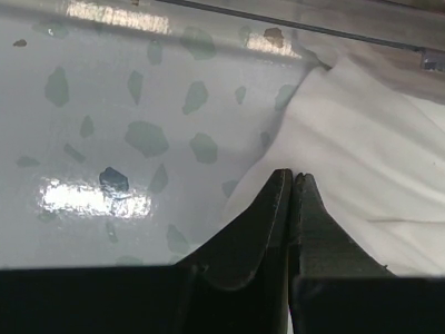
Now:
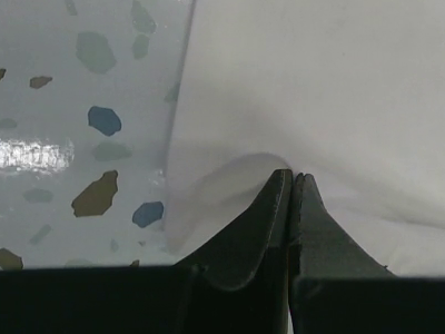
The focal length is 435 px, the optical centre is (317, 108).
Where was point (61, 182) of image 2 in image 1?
out of view
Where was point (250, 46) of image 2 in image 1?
hidden
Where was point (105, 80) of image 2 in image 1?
hidden
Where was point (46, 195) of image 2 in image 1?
out of view
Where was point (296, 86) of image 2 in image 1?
hidden
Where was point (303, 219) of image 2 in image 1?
on the gripper
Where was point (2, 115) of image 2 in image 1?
out of view
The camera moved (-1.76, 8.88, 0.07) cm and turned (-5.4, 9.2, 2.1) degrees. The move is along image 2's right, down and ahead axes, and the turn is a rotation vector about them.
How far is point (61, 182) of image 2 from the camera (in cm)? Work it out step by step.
Match in image 1: out of view, so can't triangulate
Estimated depth ≈ 19.7 cm
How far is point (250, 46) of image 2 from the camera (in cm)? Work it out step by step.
Match in image 1: hidden, so can't triangulate
Estimated depth ≈ 22.1 cm
